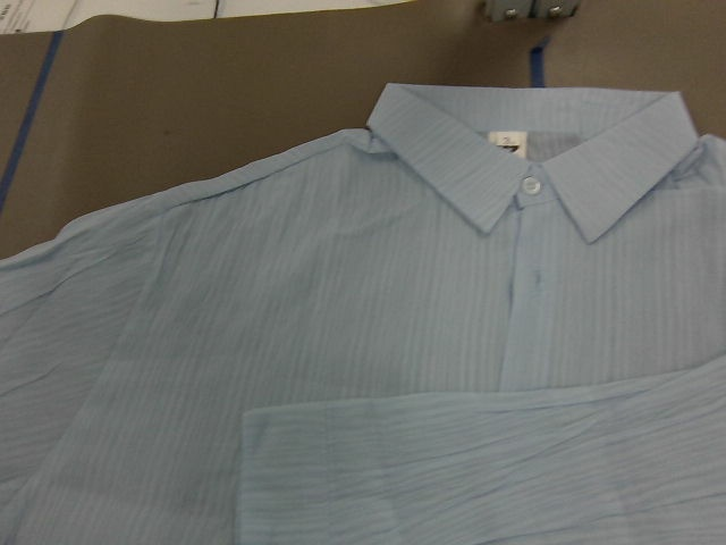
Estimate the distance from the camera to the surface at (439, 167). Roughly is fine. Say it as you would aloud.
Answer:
fourteen inches
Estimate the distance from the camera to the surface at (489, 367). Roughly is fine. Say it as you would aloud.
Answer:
twelve inches
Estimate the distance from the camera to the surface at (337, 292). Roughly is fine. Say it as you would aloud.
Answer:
thirteen inches
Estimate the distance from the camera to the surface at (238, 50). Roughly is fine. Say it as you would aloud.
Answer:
seventeen inches
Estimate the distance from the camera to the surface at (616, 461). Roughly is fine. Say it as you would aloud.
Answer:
eleven inches
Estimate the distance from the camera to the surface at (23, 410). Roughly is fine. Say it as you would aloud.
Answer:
thirteen inches
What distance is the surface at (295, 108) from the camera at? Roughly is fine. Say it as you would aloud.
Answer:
sixteen inches
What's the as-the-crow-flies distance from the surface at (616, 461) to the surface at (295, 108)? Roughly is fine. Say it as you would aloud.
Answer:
twelve inches
